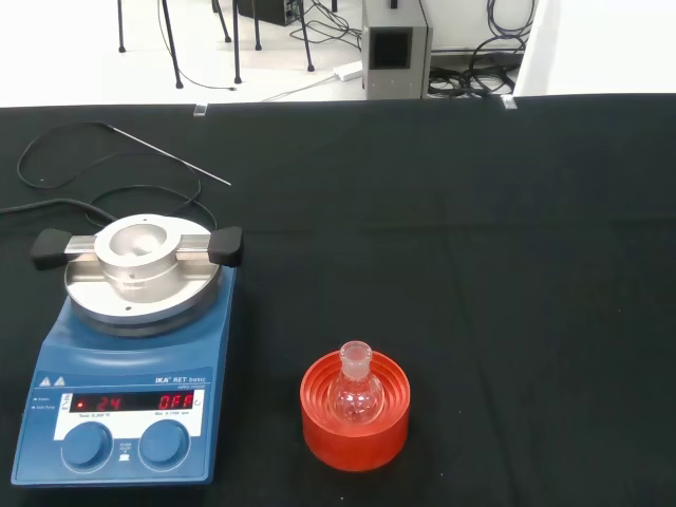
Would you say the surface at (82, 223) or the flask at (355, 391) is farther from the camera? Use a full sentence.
Ranking the surface at (82, 223) and the flask at (355, 391) by depth, the farther comes out as the surface at (82, 223).
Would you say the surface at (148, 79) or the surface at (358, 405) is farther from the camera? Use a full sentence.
Ranking the surface at (148, 79) and the surface at (358, 405) by depth, the farther comes out as the surface at (148, 79).
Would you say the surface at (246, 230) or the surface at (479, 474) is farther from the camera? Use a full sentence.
Ranking the surface at (246, 230) and the surface at (479, 474) by depth, the farther comes out as the surface at (246, 230).
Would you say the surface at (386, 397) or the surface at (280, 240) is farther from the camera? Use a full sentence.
Ranking the surface at (386, 397) and the surface at (280, 240) by depth, the farther comes out as the surface at (280, 240).
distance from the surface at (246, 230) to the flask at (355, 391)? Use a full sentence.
The actual distance between the surface at (246, 230) and the flask at (355, 391) is close to 325 mm.
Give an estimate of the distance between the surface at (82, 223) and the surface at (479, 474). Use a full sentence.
The distance separating the surface at (82, 223) and the surface at (479, 474) is roughly 560 mm.
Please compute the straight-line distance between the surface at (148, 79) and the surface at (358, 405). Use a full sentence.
The distance from the surface at (148, 79) to the surface at (358, 405) is 2555 mm.
